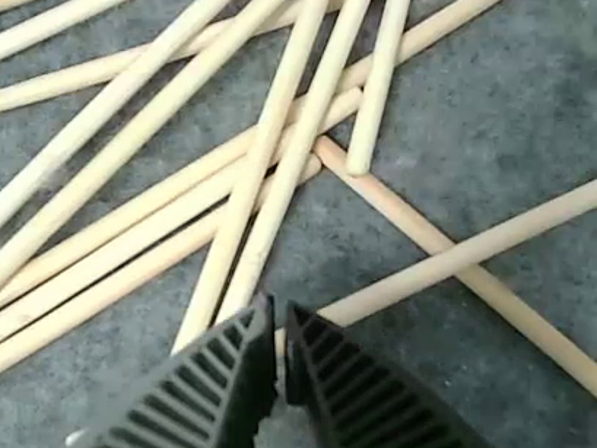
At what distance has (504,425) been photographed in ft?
0.428

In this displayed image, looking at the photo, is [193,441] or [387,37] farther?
[387,37]

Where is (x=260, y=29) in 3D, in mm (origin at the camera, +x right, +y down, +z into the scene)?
(-8, -40, 138)

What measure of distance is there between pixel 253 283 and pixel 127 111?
0.044m

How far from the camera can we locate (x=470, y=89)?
0.447 ft

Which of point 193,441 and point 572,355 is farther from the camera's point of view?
point 572,355

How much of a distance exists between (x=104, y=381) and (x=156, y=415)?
1.74 inches

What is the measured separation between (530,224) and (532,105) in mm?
25

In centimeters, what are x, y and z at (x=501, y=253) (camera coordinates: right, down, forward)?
(4.1, 0.6, 13.2)

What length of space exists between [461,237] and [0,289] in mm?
94

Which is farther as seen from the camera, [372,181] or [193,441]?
[372,181]

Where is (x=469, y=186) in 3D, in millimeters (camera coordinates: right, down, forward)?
(35, -8, 134)

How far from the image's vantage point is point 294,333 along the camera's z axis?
11.6 centimetres

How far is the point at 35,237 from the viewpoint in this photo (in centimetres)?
13.5

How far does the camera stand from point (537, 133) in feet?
0.441

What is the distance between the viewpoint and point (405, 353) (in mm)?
133

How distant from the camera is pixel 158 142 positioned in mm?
137

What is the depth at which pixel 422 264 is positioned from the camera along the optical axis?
0.431 feet

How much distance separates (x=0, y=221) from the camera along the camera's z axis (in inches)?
5.39

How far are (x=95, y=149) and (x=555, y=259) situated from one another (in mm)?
96
